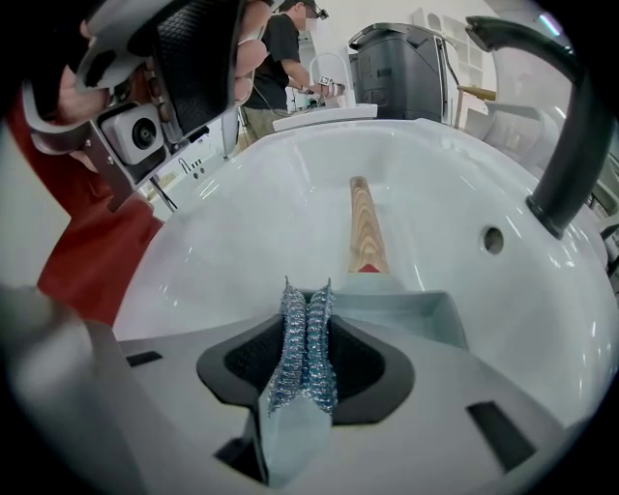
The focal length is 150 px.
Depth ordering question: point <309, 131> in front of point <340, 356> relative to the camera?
nope
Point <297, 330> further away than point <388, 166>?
nope
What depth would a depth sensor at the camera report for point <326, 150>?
Around 23.7 cm.
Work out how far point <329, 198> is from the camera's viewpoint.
I'd estimate 25.7 cm.
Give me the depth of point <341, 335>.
That's 7.4 cm.
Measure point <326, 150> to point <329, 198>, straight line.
About 9.1 cm apart.
